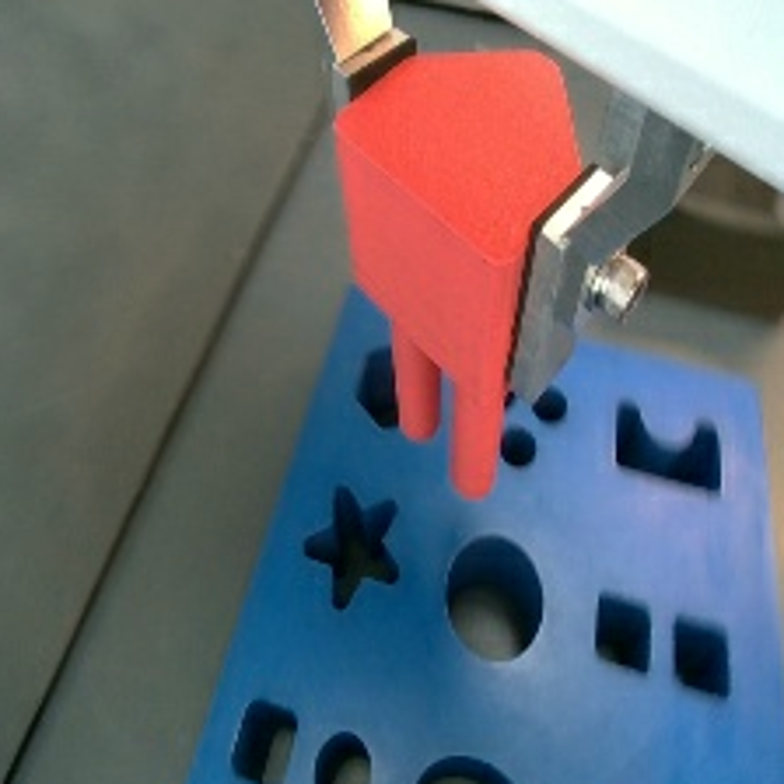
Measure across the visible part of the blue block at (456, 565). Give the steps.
Actual size: about 23.1 cm
Edges: (260, 565), (771, 565)
Size in the image = 771 - 260 = 511 px
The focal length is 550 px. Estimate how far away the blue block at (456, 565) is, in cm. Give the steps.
Distance from the camera = focal length * actual size / size in the image = 550 * 23.1 / 511 = 24.9 cm
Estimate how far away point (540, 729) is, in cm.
21.8
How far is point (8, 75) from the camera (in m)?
0.276
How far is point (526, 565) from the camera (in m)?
0.255
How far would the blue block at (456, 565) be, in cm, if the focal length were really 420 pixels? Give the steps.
Distance from the camera = focal length * actual size / size in the image = 420 * 23.1 / 511 = 19.0 cm
